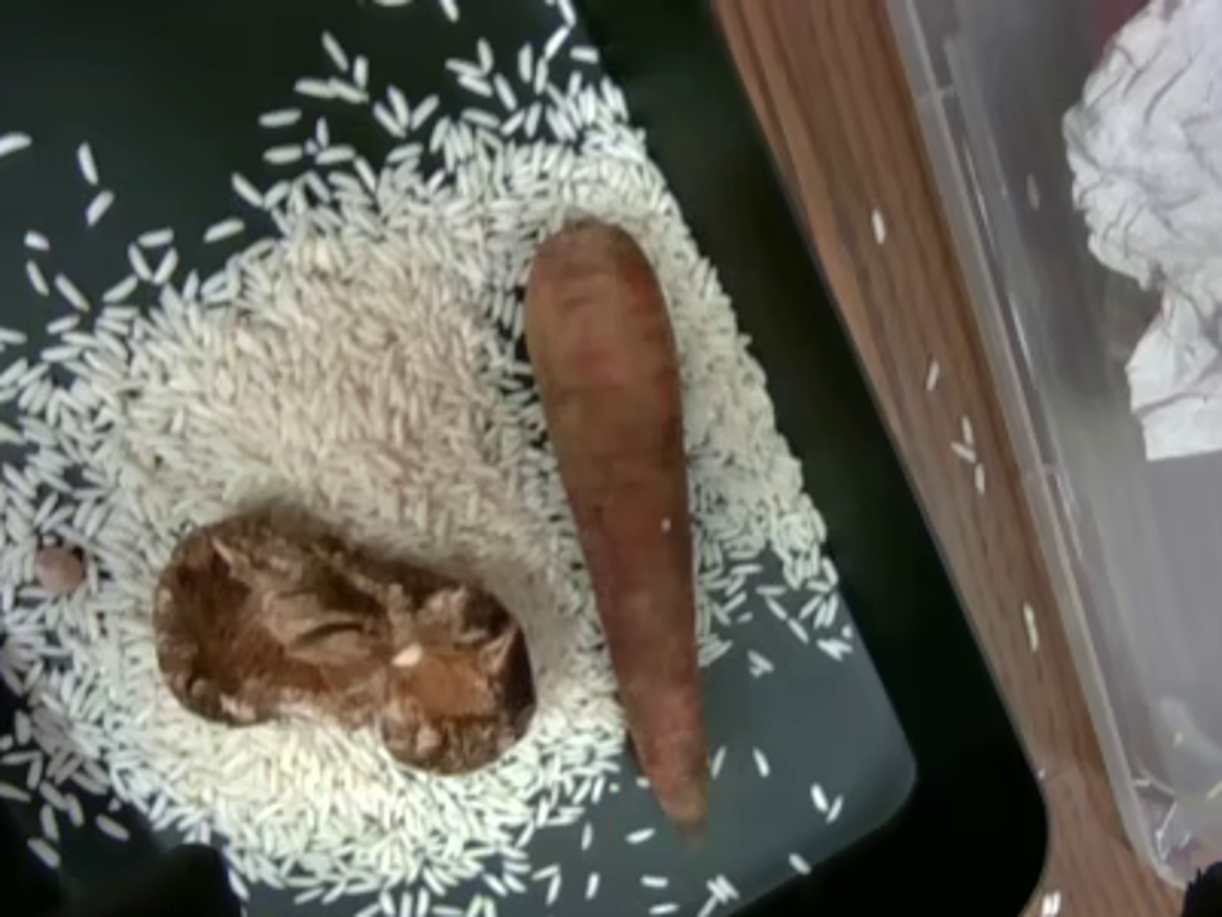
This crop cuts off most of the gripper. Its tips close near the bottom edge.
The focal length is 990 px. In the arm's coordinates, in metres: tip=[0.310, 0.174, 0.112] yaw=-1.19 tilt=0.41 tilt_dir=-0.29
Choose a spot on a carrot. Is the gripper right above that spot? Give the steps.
Carrot: at (598, 318)
Where the gripper would land: (564, 639)
Gap right in the image ≈ 0.003 m
Gap up in the image ≈ 0.062 m
Image right, in the arm's axes = (cos(yaw), sin(yaw)) = (cos(-1.19), sin(-1.19)) = (0.372, -0.928)
Image up, in the arm's axes = (-sin(yaw), cos(yaw)) = (0.928, 0.372)
Move = gap right × image right + gap up × image up = 0.003 × (0.372, -0.928) + 0.062 × (0.928, 0.372) = (0.059, 0.020) m
New position = tip + move = (0.310, 0.174) + (0.059, 0.020) = (0.369, 0.194) m
Length of the move = √(0.059² + 0.020²) = 0.062 m
Lined up (within 0.02 m)? 0.062 ≥ 0.02, so no
